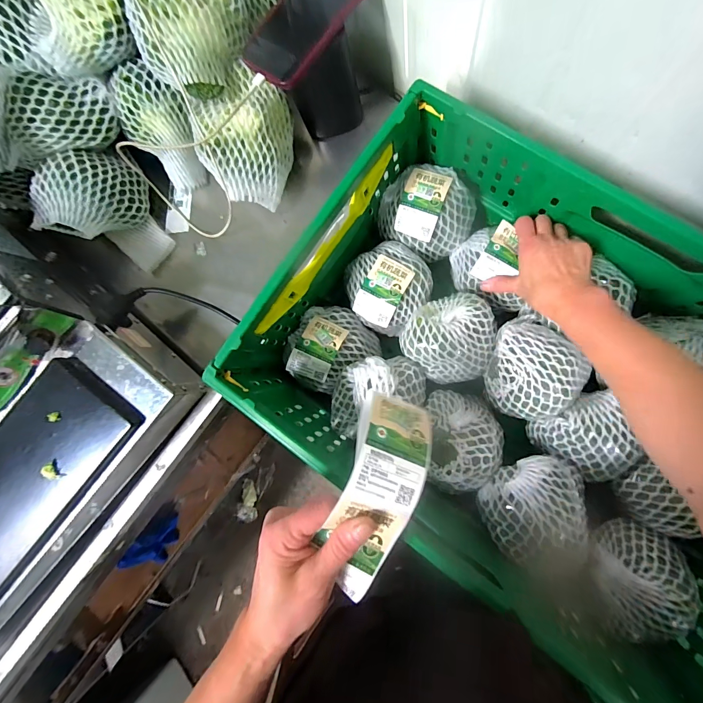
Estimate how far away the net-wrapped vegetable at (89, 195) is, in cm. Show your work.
Endpoints: (29, 194), (149, 194)
Real size ≈ 17.1 cm
Size in pixels = 149 - 29 = 120 px
Focal length ≈ 350 px
Distance from the camera = focal length × real size / size in pixels = 350 × 17.1 / 120 = 49.9 cm
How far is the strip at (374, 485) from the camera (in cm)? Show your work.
Endpoints: (411, 403), (343, 593)
Real size ≈ 15.9 cm
Size in pixels = √((411 - 343)² + (593 - 403)²) = 202 px
Distance from the camera = focal length × real size / size in pixels = 350 × 15.9 / 202 = 27.5 cm
